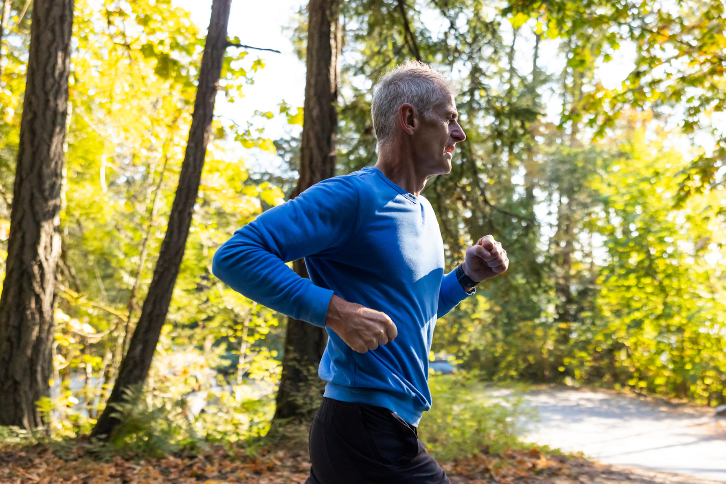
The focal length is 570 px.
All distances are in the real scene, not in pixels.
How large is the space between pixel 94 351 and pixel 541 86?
723 inches

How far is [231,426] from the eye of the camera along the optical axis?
8.65 metres

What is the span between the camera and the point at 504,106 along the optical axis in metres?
8.31

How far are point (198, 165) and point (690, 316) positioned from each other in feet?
36.0

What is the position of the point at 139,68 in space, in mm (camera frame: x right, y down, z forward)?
(-3744, -2912, 9487)

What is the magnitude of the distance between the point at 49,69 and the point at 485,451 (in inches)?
272

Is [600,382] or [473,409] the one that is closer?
[473,409]

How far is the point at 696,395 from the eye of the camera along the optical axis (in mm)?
13455

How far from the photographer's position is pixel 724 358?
479 inches

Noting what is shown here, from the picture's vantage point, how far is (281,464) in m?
6.12

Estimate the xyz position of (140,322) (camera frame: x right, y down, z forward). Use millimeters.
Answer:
(-2582, 934, 6568)

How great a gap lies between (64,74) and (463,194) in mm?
5369

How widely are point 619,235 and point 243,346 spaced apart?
9.94m

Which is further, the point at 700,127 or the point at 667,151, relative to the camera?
the point at 667,151

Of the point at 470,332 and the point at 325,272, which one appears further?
the point at 470,332

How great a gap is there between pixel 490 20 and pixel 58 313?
302 inches

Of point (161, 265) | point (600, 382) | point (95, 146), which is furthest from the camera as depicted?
point (600, 382)

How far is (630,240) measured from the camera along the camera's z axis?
13749 mm

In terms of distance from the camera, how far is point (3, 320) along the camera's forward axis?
6.20m

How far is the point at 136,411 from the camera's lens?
244 inches

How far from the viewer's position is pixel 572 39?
65.0 ft

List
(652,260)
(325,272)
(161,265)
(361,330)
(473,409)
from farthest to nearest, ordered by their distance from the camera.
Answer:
(652,260) > (473,409) > (161,265) > (325,272) > (361,330)

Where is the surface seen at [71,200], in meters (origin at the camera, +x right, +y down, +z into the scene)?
(-4.82, -0.69, 9.37)
